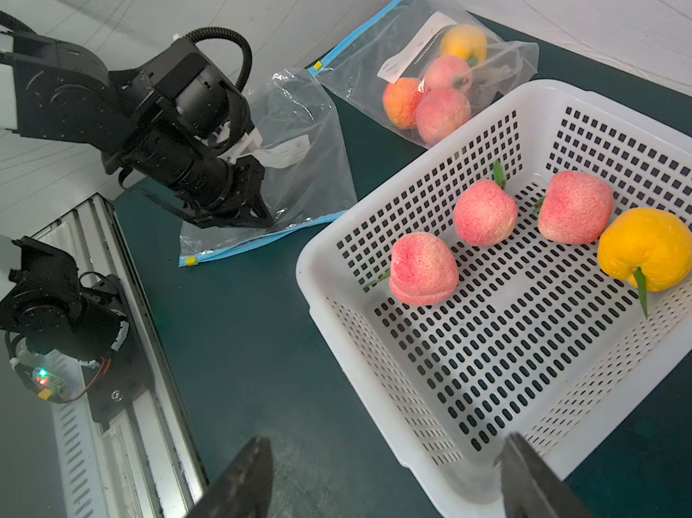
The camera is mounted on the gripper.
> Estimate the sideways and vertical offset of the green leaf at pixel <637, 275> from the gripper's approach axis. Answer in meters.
right 0.236 and down 0.084
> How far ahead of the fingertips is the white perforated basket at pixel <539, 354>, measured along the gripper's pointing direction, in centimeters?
22.1
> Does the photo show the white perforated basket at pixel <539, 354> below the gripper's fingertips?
no
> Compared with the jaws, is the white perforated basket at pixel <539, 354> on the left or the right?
right
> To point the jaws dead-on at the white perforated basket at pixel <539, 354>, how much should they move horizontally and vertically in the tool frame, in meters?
right 0.156 and down 0.163
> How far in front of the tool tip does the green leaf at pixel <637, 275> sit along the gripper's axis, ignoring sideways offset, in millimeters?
233
